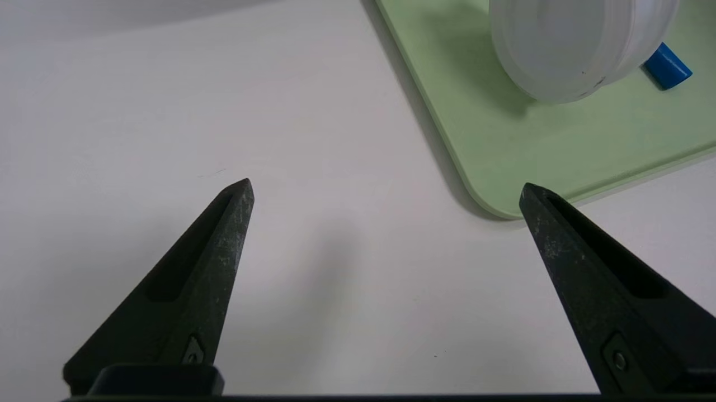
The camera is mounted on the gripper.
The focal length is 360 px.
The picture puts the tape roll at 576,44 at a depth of 0.212 metres.
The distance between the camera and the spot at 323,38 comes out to 0.273 metres.
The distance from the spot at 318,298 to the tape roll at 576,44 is 0.214 metres.
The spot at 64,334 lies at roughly 0.191 metres from the camera.
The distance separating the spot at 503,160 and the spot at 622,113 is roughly 0.110 metres.
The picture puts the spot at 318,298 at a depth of 0.208 metres.
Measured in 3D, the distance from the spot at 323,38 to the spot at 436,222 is 0.163 metres.
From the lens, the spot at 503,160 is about 0.248 metres away.
